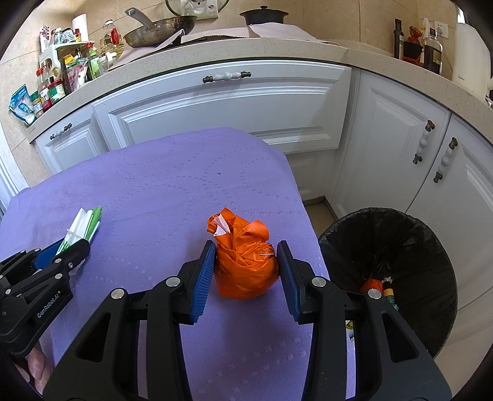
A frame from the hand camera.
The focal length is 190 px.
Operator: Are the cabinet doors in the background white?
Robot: Yes, the cabinet doors in the background are white.
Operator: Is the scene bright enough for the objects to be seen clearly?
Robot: Yes, the scene is well lit and the objects are clearly visible.
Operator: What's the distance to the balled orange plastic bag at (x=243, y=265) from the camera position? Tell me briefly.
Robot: The depth is 10.1 cm.
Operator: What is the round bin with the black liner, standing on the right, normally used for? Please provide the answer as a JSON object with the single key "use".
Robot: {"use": "holding rubbish until it is disposed of"}
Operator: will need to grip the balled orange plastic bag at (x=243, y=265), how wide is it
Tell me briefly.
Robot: I'd estimate 3.4 cm.
